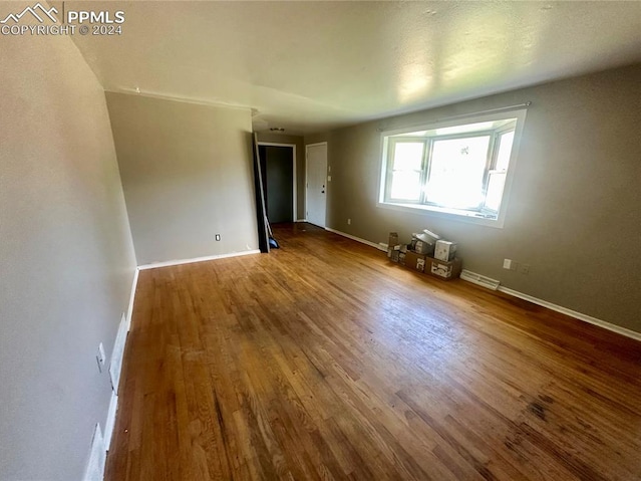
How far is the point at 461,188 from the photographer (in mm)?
3828

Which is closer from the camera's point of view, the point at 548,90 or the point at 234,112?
the point at 548,90

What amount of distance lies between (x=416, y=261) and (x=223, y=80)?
330 cm

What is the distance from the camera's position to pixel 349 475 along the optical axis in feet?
4.03

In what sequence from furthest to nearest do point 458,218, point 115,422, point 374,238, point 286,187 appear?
point 286,187 > point 374,238 > point 458,218 > point 115,422

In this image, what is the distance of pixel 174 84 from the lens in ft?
9.08

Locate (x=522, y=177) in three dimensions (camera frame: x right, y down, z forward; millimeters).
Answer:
(2240, -702, 2852)

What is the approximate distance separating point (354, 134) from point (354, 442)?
16.1 ft

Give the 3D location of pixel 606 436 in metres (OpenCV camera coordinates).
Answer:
(1.61, 1.10, 1.45)

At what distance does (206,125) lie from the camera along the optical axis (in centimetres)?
364

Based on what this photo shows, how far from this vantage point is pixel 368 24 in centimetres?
158

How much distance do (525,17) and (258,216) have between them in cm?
376

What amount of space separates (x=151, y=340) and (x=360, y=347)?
177 centimetres

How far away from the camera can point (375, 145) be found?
4631 millimetres

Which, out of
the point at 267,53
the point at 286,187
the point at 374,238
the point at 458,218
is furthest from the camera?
the point at 286,187

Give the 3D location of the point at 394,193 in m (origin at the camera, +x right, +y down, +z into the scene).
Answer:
(1.35, -0.86, 4.66)

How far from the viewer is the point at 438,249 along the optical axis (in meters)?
3.58

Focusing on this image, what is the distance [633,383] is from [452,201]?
2712 mm

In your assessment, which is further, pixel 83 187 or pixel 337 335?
pixel 337 335

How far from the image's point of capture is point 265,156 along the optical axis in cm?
632

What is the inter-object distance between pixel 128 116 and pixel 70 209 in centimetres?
252

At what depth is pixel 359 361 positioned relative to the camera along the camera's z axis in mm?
1980

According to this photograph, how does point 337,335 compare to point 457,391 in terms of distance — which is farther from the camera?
point 337,335
